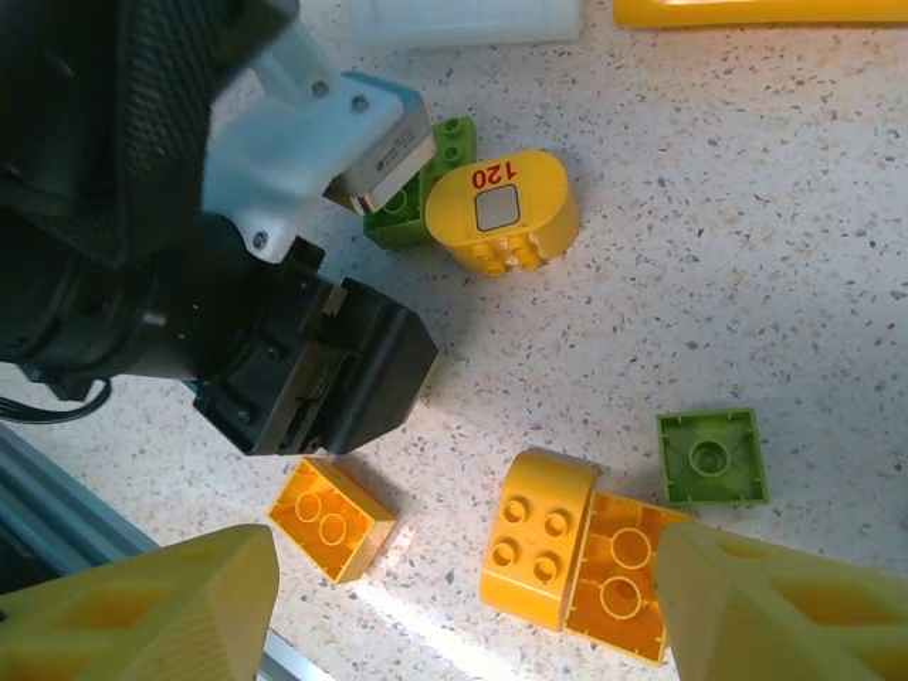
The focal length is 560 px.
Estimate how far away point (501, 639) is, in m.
0.218
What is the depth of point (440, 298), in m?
0.268
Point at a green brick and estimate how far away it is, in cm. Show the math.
Location: (711, 447)
Edge pixels: (709, 412), (716, 503)
Size in pixels = √((716 - 709)² + (503 - 412)²) = 91 px
Actual size ≈ 3.0 cm
Distance = focal length × actual size / size in pixels = 560 × 3.0 / 91 = 18.5 cm
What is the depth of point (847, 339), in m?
0.199
